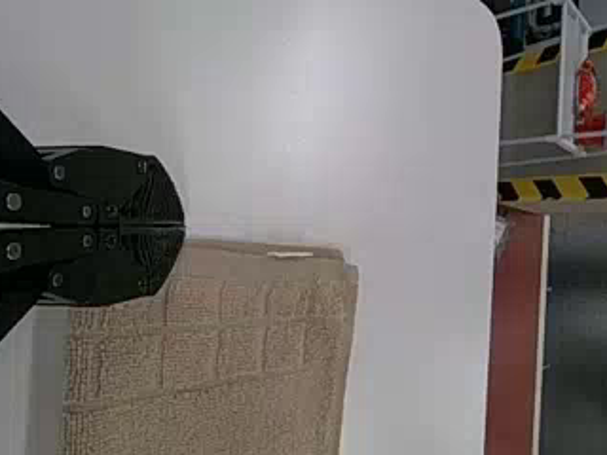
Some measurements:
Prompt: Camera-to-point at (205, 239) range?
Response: It's roughly 23.0 cm from the lens.

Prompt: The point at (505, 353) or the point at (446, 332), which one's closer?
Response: The point at (446, 332) is closer.

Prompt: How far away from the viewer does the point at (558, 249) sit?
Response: 279.7 cm.

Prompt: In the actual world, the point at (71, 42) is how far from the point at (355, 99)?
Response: The distance is about 18.2 cm.

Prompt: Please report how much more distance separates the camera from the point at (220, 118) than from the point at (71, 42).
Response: 4.5 cm, approximately.

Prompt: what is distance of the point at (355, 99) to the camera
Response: It's 30.0 cm away.

